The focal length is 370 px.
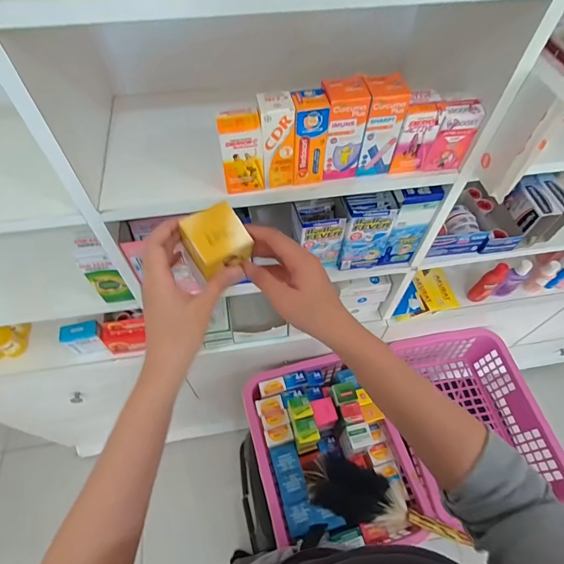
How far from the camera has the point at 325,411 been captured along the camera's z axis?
759 mm

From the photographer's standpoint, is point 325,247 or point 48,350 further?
point 48,350

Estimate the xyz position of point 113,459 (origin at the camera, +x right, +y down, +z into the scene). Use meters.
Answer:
(-0.139, 0.146, 0.303)

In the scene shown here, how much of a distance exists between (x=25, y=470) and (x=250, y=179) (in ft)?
4.746

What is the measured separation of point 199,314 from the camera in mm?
333

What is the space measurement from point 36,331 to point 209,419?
66.5 cm

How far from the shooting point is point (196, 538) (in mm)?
1192

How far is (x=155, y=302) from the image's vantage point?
0.316 meters

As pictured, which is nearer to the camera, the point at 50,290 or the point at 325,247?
the point at 325,247

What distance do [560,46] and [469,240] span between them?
30.2 centimetres

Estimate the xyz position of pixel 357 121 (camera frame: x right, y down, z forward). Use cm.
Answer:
(8.6, -18.4, 42.2)

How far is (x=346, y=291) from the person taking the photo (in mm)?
770

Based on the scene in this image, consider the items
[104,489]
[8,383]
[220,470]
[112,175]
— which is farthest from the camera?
[220,470]

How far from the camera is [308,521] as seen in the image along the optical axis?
0.732m

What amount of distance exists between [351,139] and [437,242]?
30.3cm

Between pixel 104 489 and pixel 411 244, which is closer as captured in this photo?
pixel 104 489

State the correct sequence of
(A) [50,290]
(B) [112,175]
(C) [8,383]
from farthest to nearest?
(C) [8,383], (A) [50,290], (B) [112,175]

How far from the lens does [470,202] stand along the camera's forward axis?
27.46 inches

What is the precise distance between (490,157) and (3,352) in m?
0.950

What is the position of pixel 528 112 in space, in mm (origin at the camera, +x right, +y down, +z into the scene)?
(266, -183, 398)

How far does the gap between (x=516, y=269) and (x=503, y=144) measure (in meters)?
0.498

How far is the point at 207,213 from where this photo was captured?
1.065 feet

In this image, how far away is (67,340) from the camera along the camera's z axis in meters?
0.748
